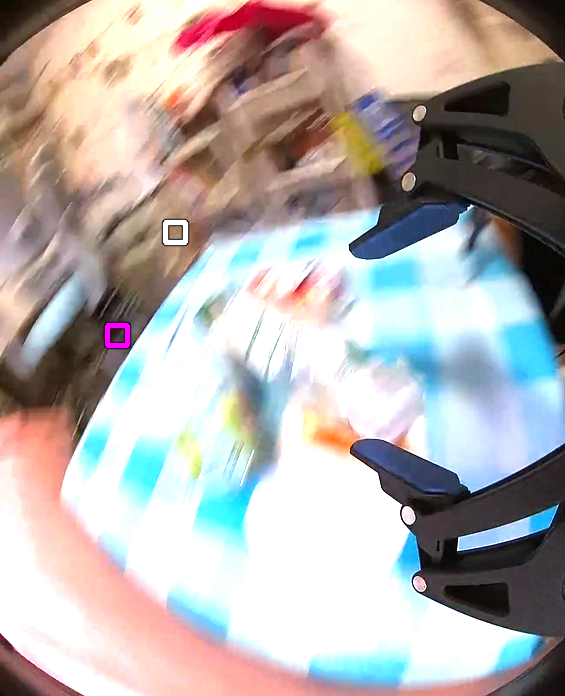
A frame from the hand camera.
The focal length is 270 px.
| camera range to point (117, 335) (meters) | 1.389 |
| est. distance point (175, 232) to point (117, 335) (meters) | 0.790 |
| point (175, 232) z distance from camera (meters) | 0.979 |
